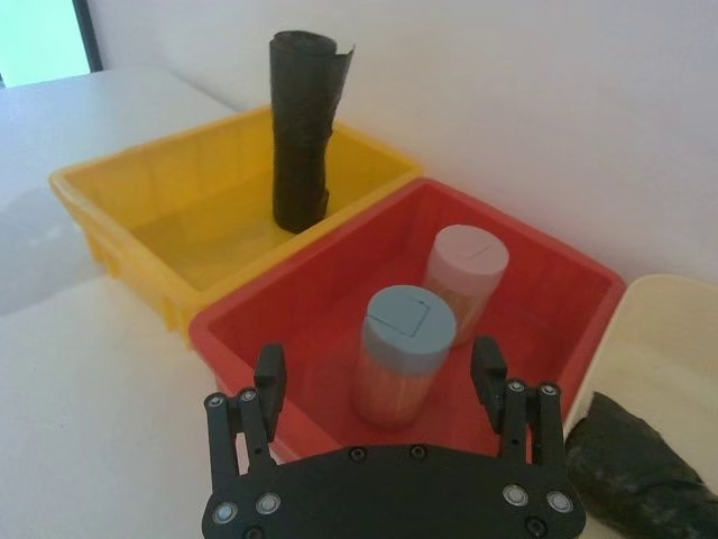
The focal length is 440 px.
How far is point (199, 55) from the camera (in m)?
0.570
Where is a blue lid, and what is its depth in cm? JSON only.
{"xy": [410, 325], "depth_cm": 23.0}
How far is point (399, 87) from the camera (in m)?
0.396
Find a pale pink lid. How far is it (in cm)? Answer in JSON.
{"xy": [469, 258], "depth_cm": 28.0}
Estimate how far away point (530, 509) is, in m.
0.099
